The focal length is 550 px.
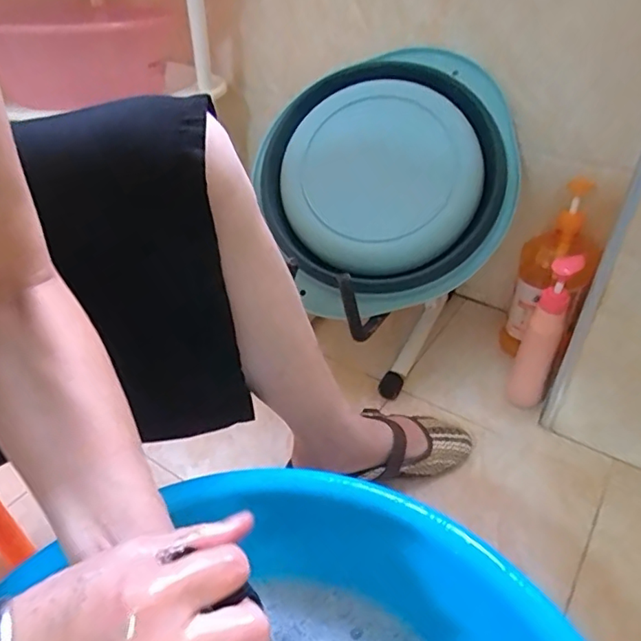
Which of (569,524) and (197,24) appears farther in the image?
(197,24)

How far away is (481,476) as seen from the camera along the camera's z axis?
705 millimetres

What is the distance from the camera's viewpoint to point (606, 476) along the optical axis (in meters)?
0.710

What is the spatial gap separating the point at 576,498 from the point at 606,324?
0.216 meters

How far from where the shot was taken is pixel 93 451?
312mm

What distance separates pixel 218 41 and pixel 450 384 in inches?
29.55

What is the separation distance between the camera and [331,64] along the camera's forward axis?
915mm

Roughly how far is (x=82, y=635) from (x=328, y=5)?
2.991ft

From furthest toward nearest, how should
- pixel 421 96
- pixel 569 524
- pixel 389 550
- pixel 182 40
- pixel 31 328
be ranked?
pixel 182 40
pixel 421 96
pixel 569 524
pixel 389 550
pixel 31 328

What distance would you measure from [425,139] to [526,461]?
45.4cm

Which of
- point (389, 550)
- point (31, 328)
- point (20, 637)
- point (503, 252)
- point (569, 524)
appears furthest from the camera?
point (503, 252)

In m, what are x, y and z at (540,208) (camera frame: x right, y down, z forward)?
(0.318, -0.162, 0.790)

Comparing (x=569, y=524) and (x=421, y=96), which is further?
(x=421, y=96)

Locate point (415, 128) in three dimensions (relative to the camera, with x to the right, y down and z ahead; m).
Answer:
(0.134, -0.269, 0.769)

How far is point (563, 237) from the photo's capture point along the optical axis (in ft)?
2.538

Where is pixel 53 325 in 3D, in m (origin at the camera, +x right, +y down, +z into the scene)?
(-0.156, 0.003, 0.320)

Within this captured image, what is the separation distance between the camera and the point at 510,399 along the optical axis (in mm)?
808

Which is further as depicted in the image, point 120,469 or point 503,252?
point 503,252

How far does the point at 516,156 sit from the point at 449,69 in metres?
0.164

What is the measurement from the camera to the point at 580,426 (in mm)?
730

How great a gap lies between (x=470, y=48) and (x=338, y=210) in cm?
30.8

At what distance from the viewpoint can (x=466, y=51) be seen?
792 millimetres

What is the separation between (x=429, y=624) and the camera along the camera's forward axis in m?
0.487
